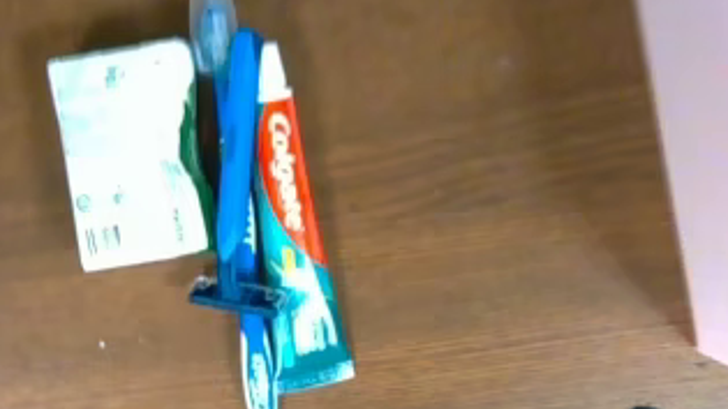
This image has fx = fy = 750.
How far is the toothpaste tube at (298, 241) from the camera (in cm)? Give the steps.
True span: about 14.4 cm
Endpoints: (275, 44), (316, 386)
Apparent span = sqrt((316 - 275)^2 + (386 - 44)^2) = 344 px
Distance from the camera = focal length * true span / apparent span = 750 * 14.4 / 344 = 31.4 cm
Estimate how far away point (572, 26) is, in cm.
32.0
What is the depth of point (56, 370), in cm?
32.7
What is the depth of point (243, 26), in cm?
32.1
